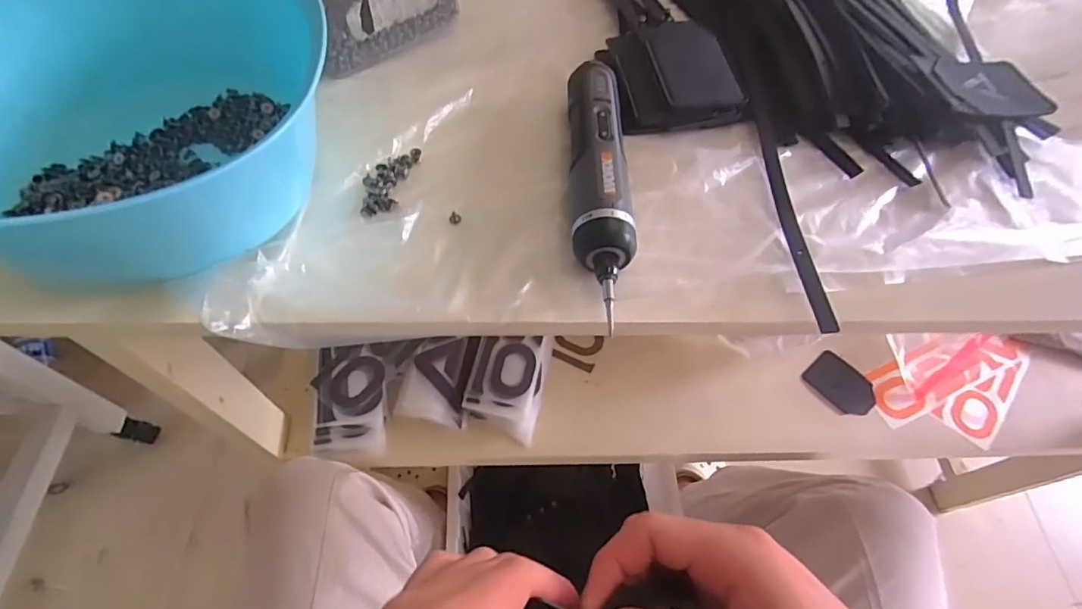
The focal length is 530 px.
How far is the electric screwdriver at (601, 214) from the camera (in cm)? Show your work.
Opposite edges: (595, 60), (610, 335)
Actual size parallel to the image plane: about 17.4 cm
Size in the image = sqrt((610 - 595)^2 + (335 - 60)^2) = 275 px
Distance from the camera = focal length * actual size / size in the image = 530 * 17.4 / 275 = 33.5 cm
